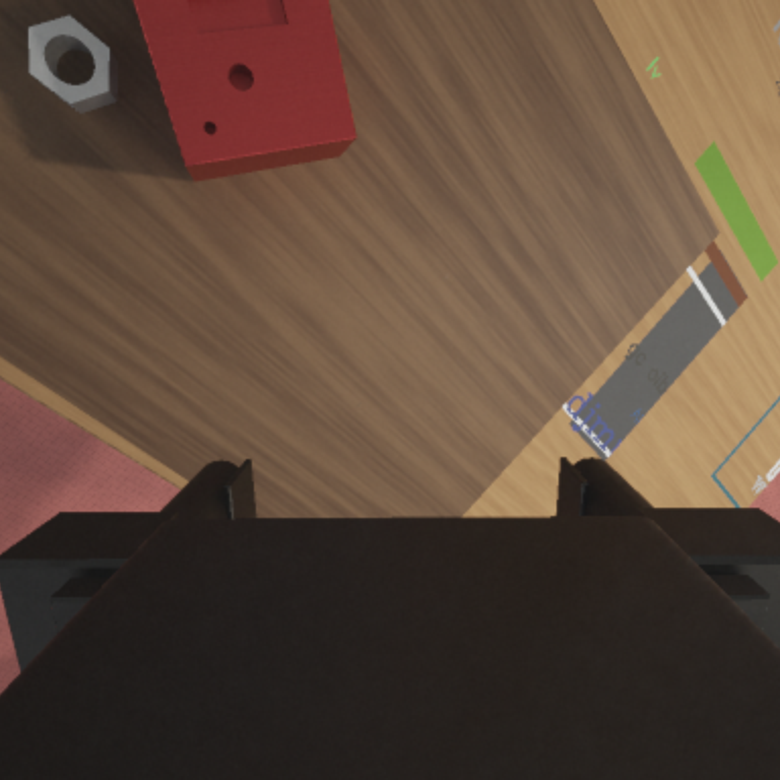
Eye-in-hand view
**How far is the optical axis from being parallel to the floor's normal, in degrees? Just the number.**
22

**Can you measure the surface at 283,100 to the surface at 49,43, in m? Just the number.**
0.09

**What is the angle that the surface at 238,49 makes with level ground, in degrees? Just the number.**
0

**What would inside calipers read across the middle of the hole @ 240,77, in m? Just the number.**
0.01

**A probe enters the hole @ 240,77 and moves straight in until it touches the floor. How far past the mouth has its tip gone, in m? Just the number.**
0.01

